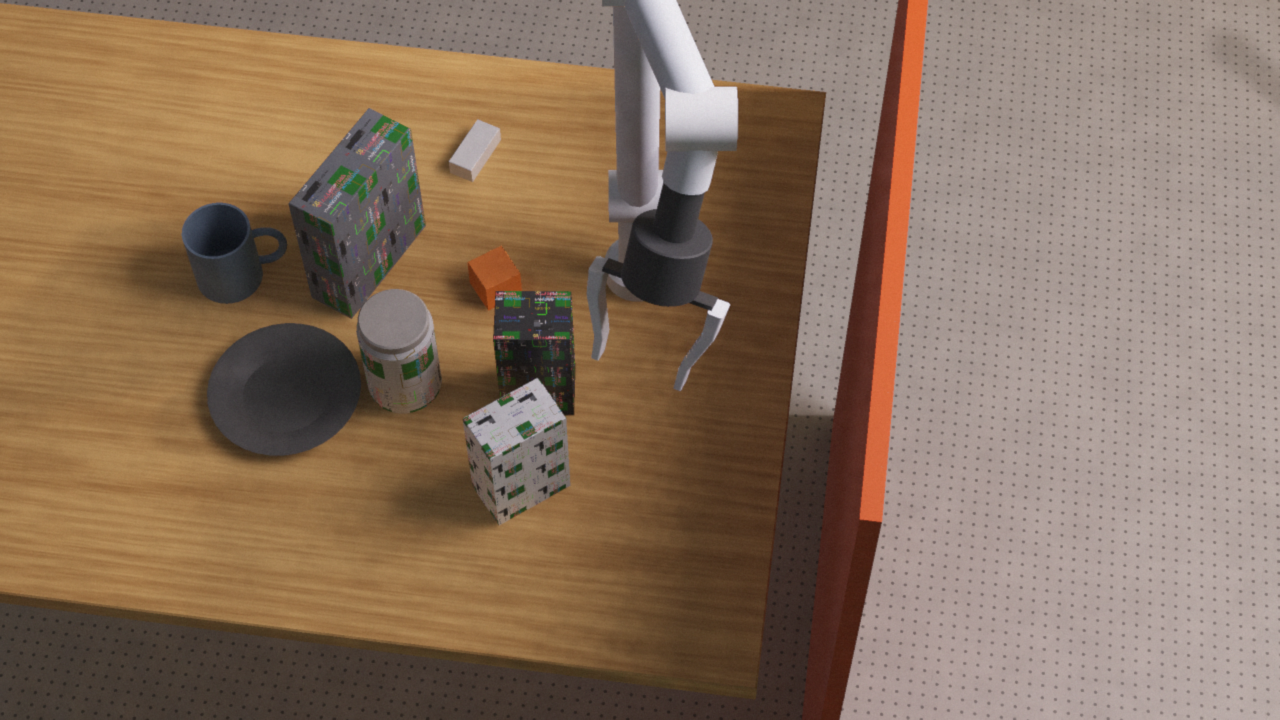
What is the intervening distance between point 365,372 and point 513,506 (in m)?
0.23

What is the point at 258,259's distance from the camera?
2.52 meters

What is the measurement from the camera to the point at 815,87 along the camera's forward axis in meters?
3.75

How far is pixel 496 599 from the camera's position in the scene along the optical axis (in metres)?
2.33

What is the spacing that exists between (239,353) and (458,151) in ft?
1.23

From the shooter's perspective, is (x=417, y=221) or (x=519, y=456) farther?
(x=417, y=221)

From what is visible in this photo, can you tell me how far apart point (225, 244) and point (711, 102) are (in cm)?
84.6

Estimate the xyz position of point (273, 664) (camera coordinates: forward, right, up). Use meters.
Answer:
(3.187, -0.550, -0.457)

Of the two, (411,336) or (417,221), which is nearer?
(411,336)

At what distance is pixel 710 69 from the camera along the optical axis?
12.371 ft

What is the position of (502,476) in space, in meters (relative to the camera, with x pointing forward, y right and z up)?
(2.287, -0.148, -0.125)

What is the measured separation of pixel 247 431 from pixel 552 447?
14.75 inches

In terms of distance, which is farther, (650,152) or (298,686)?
(298,686)

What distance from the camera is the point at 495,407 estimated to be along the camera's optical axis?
2.27 metres

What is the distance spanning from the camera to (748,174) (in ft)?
8.61

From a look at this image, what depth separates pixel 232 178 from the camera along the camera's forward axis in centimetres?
262.2

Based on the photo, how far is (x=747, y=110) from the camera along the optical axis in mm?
2676
